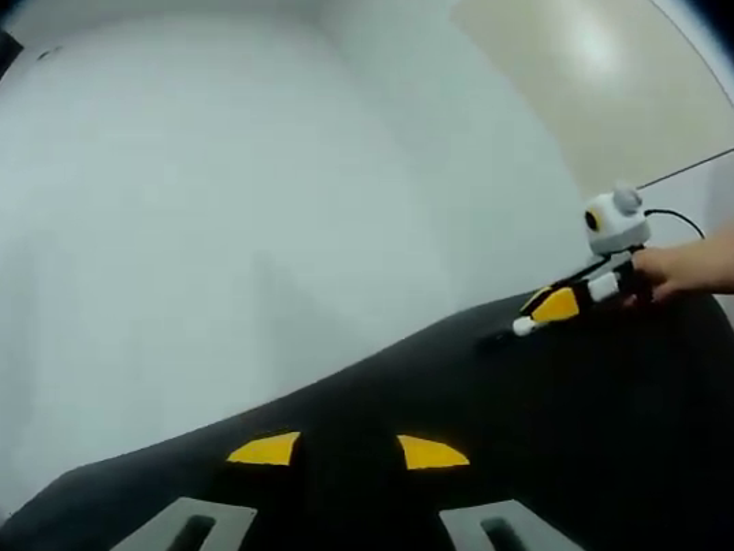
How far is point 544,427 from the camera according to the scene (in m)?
0.142

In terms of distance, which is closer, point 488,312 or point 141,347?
point 141,347

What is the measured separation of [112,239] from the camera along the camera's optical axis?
17.56 inches

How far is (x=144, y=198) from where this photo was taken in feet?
1.665

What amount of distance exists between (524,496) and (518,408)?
99 mm

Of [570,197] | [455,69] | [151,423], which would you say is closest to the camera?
[151,423]

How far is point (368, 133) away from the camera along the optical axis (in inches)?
37.43

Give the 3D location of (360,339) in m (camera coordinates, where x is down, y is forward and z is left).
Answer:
(0.164, 0.729, 0.017)

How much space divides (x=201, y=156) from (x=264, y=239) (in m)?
0.291

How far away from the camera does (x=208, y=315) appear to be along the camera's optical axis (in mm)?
544

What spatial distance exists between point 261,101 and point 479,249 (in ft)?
2.628

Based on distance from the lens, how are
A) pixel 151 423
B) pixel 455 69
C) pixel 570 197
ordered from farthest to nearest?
1. pixel 455 69
2. pixel 570 197
3. pixel 151 423

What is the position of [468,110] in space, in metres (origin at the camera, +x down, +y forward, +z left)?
(-0.476, 0.696, -0.291)

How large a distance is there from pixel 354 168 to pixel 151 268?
0.643 m

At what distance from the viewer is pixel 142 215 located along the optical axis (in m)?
0.500

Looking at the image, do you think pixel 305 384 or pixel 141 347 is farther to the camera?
pixel 305 384

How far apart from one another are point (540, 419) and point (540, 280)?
2.045 feet

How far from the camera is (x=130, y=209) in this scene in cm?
48.3

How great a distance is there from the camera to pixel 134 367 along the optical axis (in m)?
0.422

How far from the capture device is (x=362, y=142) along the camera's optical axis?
0.921 meters

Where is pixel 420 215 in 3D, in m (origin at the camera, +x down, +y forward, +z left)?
(-0.196, 0.917, -0.173)

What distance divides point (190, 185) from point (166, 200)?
73 mm

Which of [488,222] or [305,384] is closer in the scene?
[305,384]
